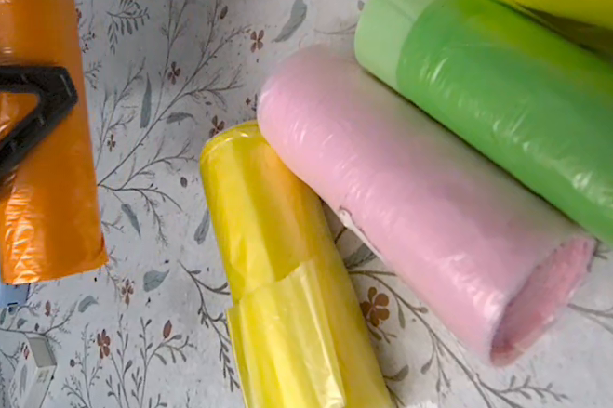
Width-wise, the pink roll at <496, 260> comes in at 45 mm.
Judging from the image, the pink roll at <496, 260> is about 135 mm long.
